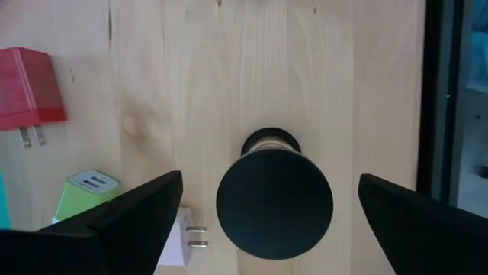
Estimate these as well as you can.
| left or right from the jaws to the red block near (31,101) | Left. |
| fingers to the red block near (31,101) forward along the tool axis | 82mm. |
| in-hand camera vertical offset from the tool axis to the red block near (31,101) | 20mm up. |
